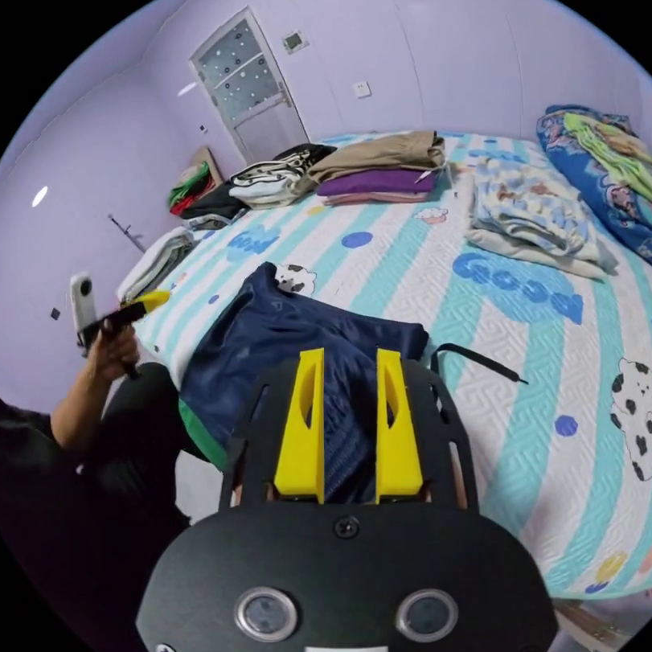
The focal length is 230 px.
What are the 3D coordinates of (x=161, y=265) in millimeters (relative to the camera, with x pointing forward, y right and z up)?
(877, -745, 289)

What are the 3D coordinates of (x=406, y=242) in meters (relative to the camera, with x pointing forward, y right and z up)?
(0.499, 0.185, 0.201)

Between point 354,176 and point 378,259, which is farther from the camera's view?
point 354,176

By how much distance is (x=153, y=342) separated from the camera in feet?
2.19

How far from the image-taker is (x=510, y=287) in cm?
33.7

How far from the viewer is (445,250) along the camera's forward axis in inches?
17.47

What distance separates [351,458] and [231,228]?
3.433 ft

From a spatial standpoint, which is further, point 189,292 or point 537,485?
point 189,292

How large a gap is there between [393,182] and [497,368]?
58.8 centimetres

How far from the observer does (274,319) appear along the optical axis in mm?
426

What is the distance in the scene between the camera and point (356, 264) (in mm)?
510

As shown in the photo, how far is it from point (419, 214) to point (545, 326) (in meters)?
0.43

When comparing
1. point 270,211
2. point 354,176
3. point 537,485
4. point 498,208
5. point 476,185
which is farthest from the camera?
point 270,211

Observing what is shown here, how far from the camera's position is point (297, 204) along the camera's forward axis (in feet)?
2.83

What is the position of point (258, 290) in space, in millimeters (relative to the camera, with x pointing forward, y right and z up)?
(490, -149, 79)

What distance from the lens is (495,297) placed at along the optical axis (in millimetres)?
335

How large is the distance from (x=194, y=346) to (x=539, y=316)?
75.2 centimetres

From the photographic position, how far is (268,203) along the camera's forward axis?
92.3 cm

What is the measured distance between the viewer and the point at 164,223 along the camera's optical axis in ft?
8.11

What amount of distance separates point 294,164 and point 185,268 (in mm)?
608

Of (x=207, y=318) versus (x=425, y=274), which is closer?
(x=425, y=274)

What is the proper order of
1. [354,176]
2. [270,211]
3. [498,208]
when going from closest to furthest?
[498,208], [354,176], [270,211]

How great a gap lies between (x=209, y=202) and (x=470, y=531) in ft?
4.40
